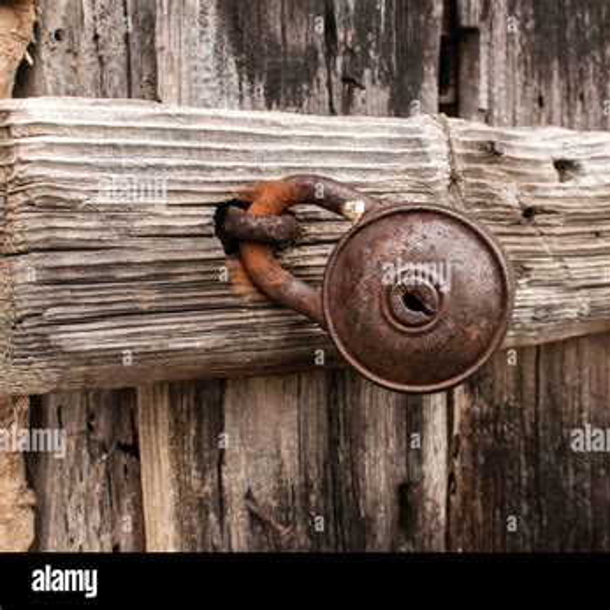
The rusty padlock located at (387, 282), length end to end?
I'd guess 10.3 centimeters.
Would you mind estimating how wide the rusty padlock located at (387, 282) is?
6.3 centimeters wide.
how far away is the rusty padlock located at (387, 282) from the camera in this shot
The rusty padlock located at (387, 282) sits about 51.3 centimeters away.
